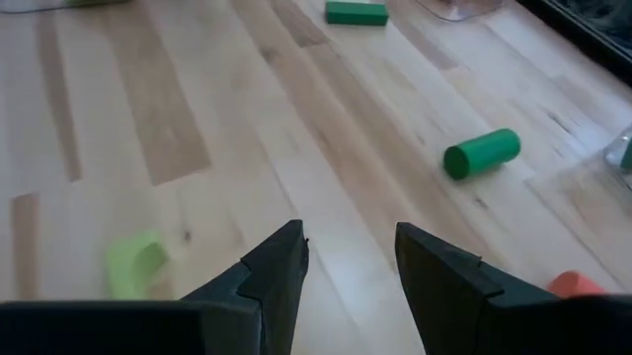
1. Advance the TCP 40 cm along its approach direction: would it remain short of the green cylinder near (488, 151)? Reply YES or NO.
NO
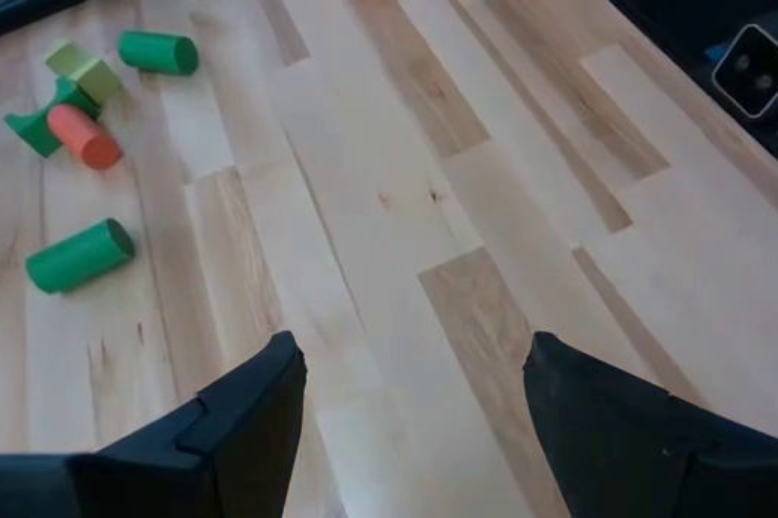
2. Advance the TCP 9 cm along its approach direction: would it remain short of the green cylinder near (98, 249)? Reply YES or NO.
YES
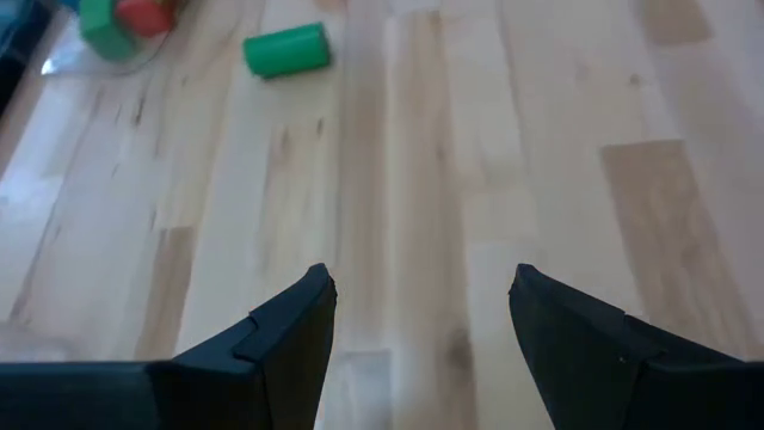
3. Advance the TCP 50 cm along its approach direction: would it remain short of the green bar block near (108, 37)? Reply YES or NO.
NO
